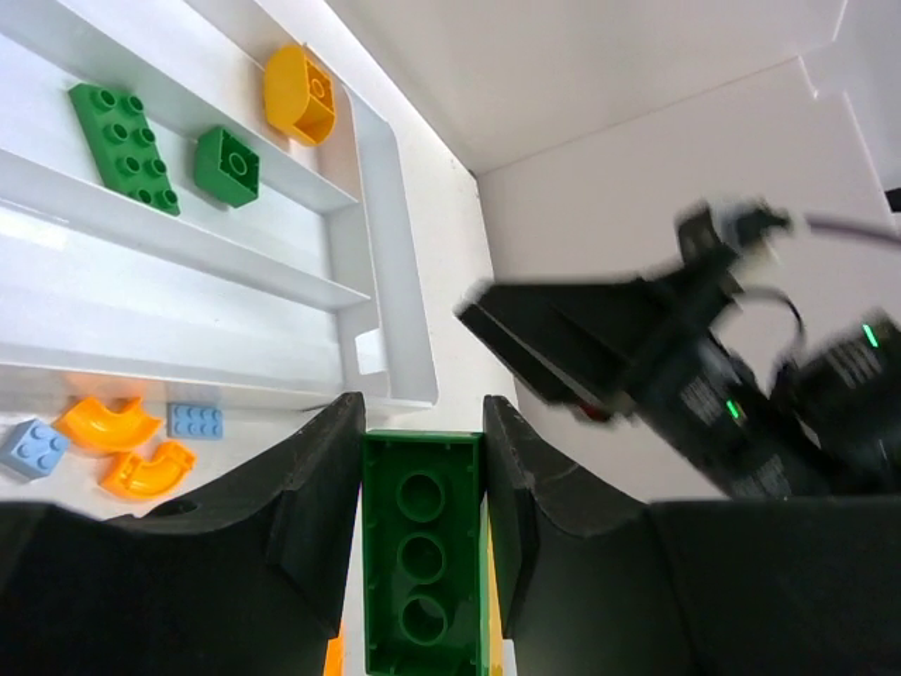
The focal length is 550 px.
If a cord tied at the lens exactly reached the long green brick located at (421,552), would it be too short for the orange brick located at (300,95)? Answer: yes
If a function returns true when its first argument is farther from the camera, does `check(the long green brick located at (421,552), the orange brick located at (300,95))` return true? Answer: no
